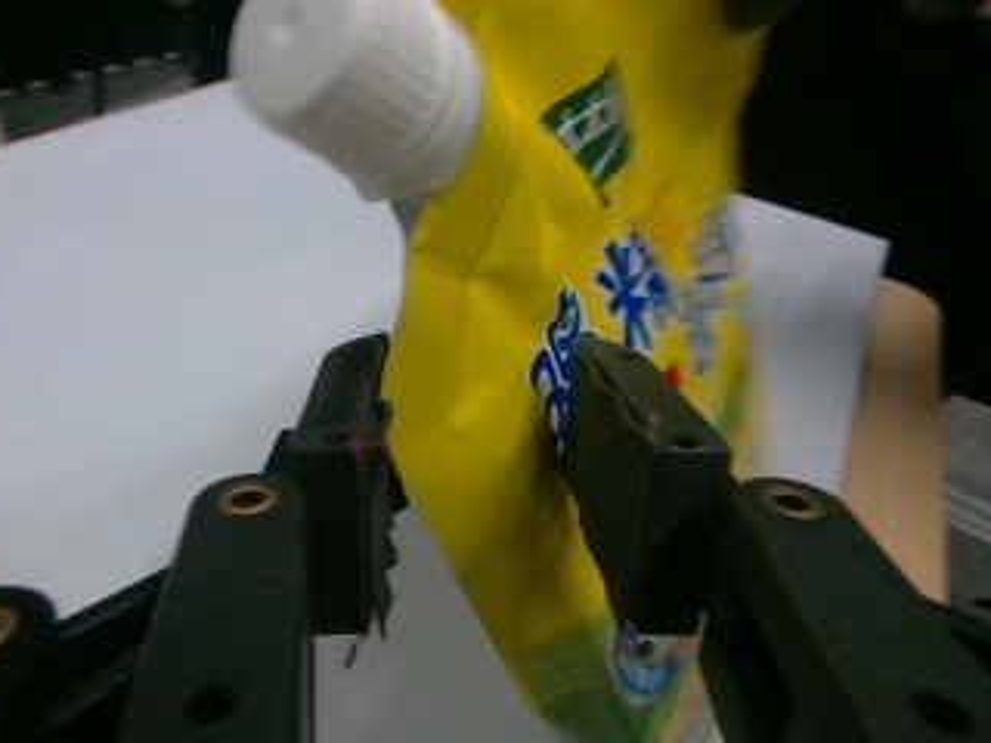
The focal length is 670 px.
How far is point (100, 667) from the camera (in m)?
0.06
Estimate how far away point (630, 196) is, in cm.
13.4
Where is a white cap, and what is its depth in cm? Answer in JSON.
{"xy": [357, 72], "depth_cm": 7.5}
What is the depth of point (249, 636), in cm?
5.4
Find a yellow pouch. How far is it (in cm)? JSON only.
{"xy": [571, 243], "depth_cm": 11.8}
